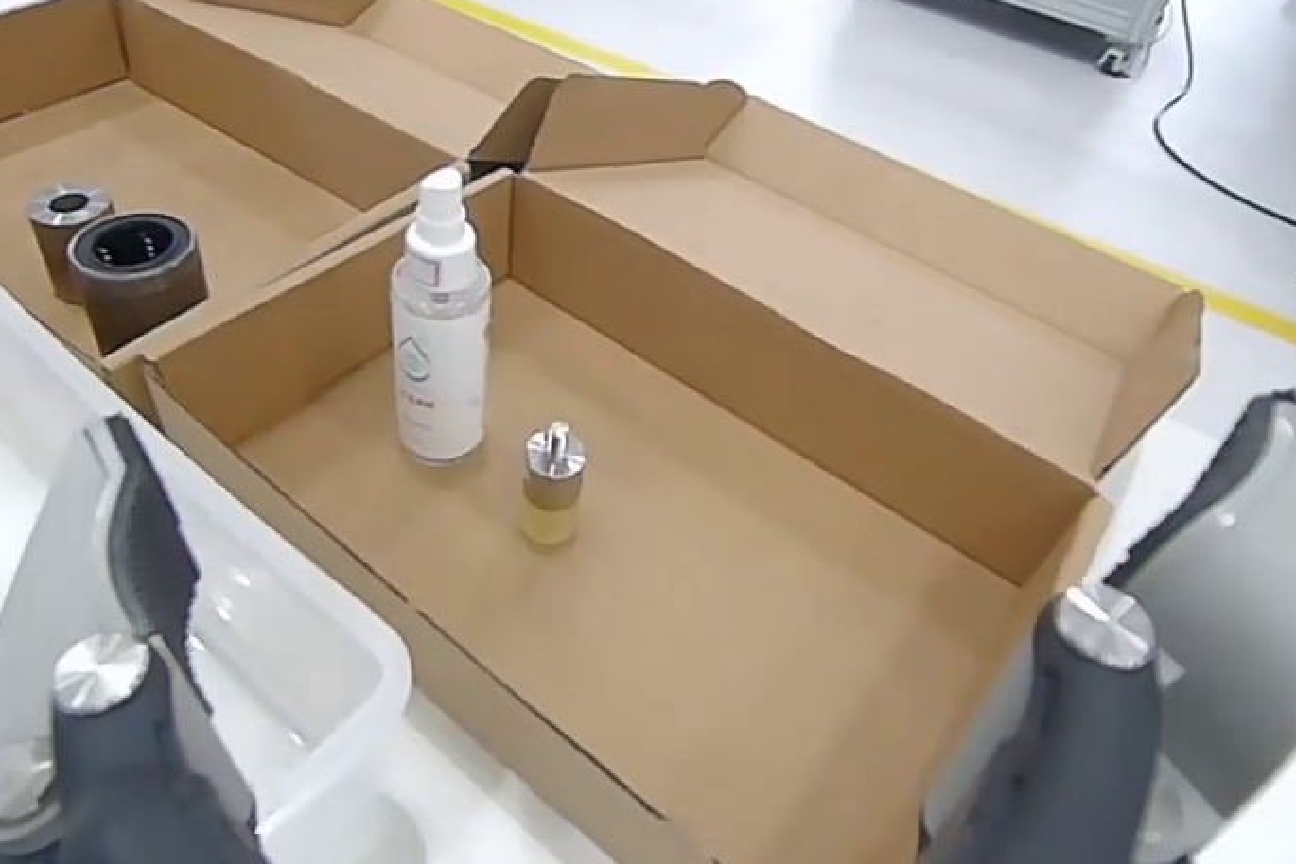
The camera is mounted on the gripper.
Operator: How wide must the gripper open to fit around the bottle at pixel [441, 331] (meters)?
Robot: 0.038 meters
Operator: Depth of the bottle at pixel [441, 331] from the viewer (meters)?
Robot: 0.360 meters
